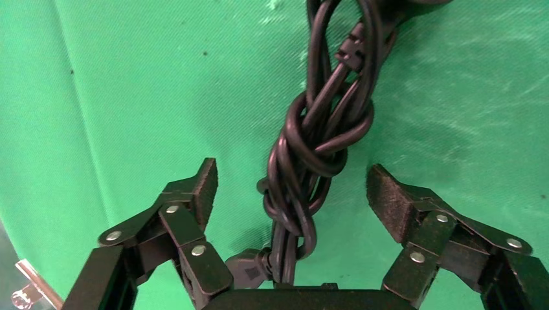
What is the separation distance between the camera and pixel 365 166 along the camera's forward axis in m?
0.167

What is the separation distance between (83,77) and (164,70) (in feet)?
0.202

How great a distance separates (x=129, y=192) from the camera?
8.35 inches

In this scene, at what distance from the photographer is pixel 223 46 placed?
0.504 ft

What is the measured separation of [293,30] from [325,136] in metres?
0.058

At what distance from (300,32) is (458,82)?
8.2cm

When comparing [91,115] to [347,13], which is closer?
[347,13]

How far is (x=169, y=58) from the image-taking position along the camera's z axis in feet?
0.537

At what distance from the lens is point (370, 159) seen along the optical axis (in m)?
0.165

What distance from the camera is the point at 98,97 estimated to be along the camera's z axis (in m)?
0.186

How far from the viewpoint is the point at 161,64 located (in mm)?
166

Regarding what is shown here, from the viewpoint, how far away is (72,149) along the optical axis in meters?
0.212

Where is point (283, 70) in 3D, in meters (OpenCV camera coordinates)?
(0.005, -0.047, 0.151)

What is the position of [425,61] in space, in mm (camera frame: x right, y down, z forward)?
(75, -48, 139)

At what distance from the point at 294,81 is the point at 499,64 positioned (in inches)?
3.84

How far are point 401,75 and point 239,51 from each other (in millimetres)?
86

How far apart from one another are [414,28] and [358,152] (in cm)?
6.9

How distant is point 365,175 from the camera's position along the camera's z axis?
0.169m

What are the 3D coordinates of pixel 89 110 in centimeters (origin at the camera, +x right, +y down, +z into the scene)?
(-12.8, -3.3, 19.2)
